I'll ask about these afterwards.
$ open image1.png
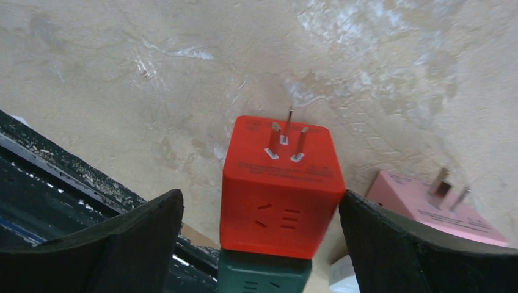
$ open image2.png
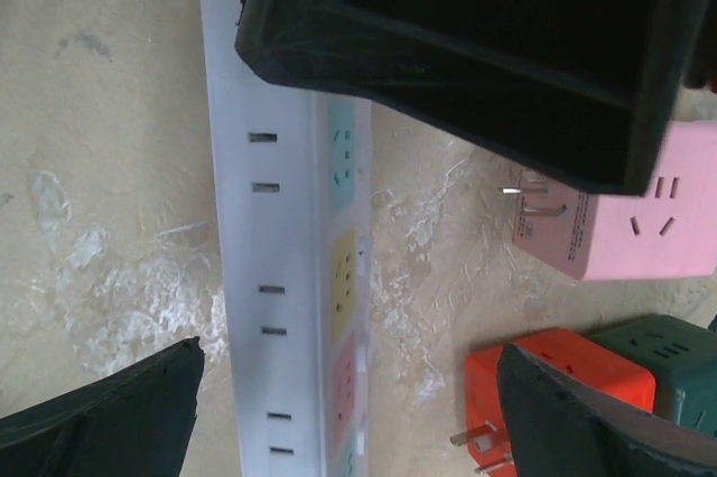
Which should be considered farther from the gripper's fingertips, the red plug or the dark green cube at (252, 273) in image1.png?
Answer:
dark green cube
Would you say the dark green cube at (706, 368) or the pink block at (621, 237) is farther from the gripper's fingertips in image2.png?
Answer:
dark green cube
